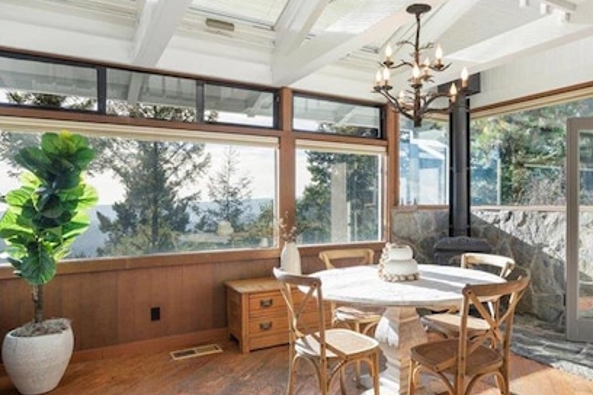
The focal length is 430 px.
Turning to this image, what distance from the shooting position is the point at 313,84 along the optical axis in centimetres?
469

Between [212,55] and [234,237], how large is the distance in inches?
68.5

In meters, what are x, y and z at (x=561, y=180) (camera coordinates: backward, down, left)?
(-4.32, -0.18, -2.86)

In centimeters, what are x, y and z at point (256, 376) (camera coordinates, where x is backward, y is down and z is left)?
(-332, 136, 28)

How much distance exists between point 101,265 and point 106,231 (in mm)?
295

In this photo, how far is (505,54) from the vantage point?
3455mm

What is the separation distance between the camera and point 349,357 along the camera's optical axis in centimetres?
239

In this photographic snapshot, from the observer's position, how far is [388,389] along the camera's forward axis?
8.94 feet

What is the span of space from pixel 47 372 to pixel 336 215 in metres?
2.91

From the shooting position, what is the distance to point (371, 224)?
200 inches

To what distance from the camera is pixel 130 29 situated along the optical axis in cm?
392

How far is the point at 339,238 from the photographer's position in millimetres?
4914

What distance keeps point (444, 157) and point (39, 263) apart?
170 inches

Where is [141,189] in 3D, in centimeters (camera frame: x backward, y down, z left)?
(-412, -7, 135)

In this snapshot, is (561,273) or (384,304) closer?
(384,304)

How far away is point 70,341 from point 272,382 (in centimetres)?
146

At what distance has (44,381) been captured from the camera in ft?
10.5

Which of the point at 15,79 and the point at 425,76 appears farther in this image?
the point at 15,79

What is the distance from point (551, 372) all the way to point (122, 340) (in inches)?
139

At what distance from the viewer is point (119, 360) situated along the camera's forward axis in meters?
3.80

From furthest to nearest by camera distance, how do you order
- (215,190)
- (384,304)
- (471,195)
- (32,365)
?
1. (471,195)
2. (215,190)
3. (32,365)
4. (384,304)

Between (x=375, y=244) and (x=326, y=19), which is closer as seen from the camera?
(x=326, y=19)

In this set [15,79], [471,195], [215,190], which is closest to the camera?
[15,79]
